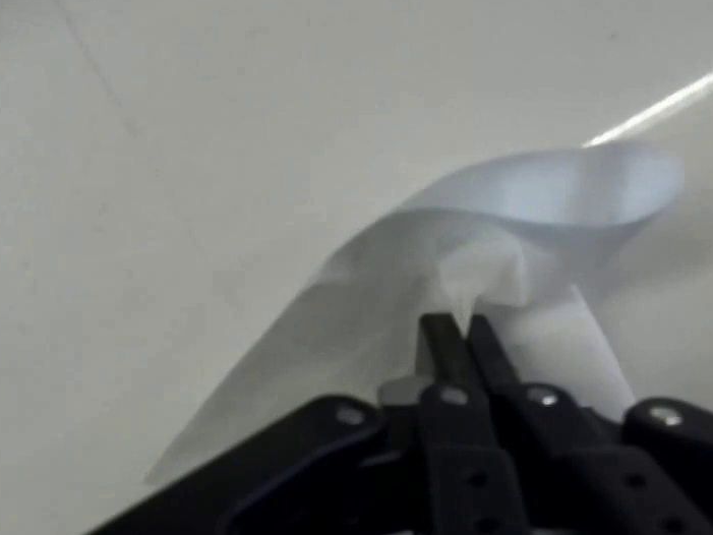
> I want to know how far the spot at pixel column 395, row 138 is from the spot at pixel column 685, row 209. [cm] Round it. Just the number.
7
> I want to know how far the spot at pixel column 479, row 25 is from the spot at pixel column 243, row 294. [cm] Round it. Just the number.
8
> I want to know how far the spot at pixel column 312, row 193 is from the spot at pixel column 27, row 425. [cm] Round it. Just the number.
8
> Estimate depth: the spot at pixel column 479, row 25. [cm] Round it. Just the number.
17
